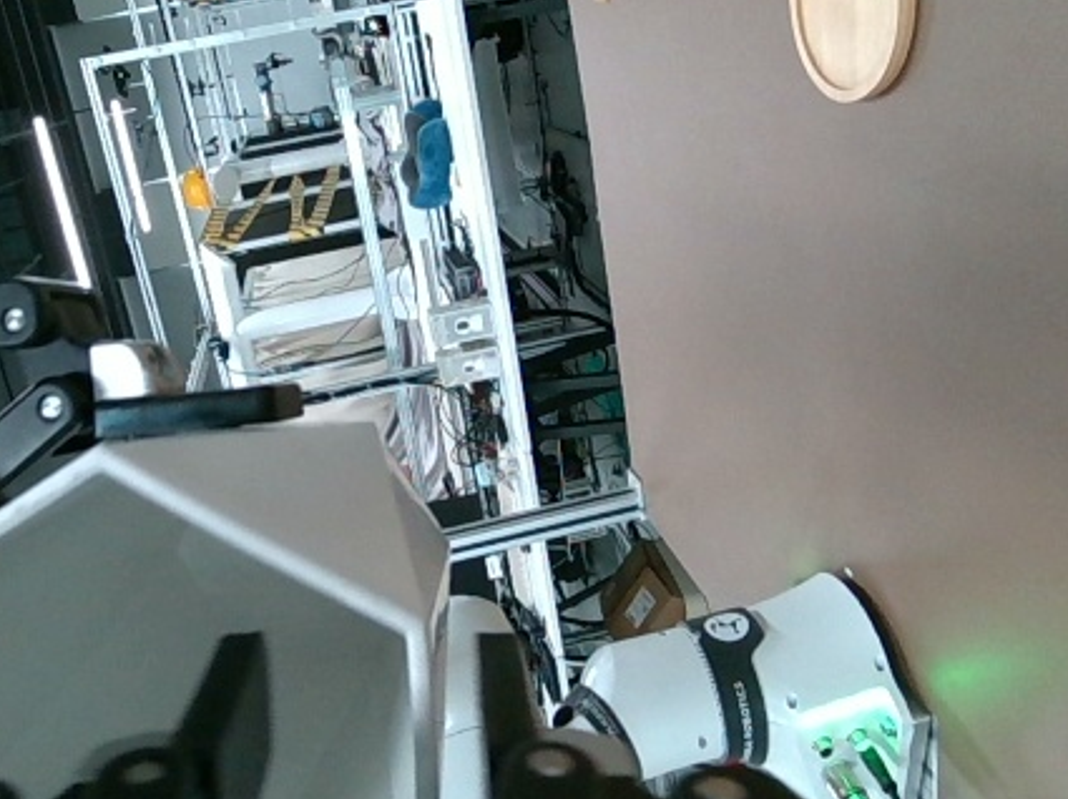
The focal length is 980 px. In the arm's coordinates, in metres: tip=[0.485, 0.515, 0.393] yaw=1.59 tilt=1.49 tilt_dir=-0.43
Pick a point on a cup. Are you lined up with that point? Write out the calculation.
Cup: at (126, 657)
Going straight down, the gripper lands at: (367, 684)
Gap right in the image ~ -0.013 m
Gap up in the image ~ -0.009 m, after correcting for the viewing angle (in raw pixels, the point is above the landing spot)
Image right, in the arm's axes = (cos(yaw), sin(yaw)) = (cos(1.59), sin(1.59)) = (-0.019, 1.000)
Image up, in the arm's axes = (-sin(yaw), cos(yaw)) = (-1.000, -0.019)
Move = gap right * image right + gap up * image up = -0.013 * (-0.019, 1.000) + (-0.009) * (-1.000, -0.019) = (0.009, -0.013) m
Goal = tip + move = (0.485, 0.515) + (0.009, -0.013) = (0.494, 0.502) m
Length of the move = sqrt(0.009**2 + (-0.013)**2) = 0.016 m
Lined up (within 0.02 m)? 0.016 < 0.02, so yes
